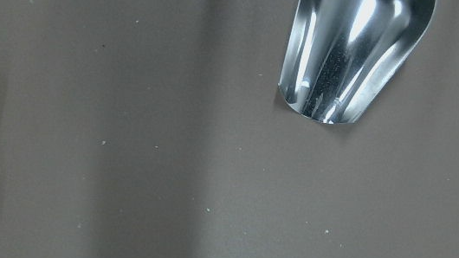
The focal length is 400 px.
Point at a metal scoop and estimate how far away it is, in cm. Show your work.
Position in the image: (367, 3)
Endpoints: (298, 4), (416, 43)
Size in pixels = √((416 − 298)² + (43 − 4)²) = 124 px
True size ≈ 9.4 cm
Depth = focal length × true size ÷ size in pixels = 400 × 9.4 ÷ 124 = 30.3 cm
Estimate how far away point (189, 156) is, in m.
0.336
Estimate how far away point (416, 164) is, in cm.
34.2
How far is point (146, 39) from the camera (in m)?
0.328
